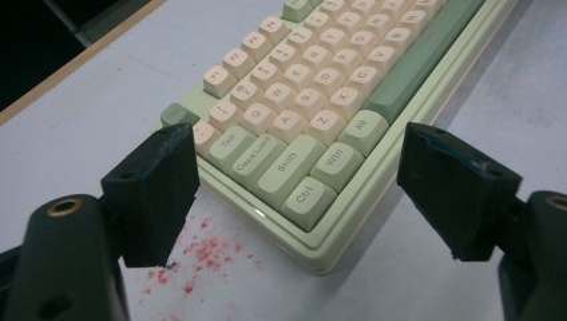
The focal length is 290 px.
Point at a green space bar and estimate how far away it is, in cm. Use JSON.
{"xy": [391, 96], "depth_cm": 15.1}
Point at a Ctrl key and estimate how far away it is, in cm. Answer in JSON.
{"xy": [312, 197], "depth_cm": 13.1}
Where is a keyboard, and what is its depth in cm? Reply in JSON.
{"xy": [347, 68], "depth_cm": 17.2}
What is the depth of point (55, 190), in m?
0.231
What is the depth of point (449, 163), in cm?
7.9
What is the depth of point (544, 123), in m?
0.148
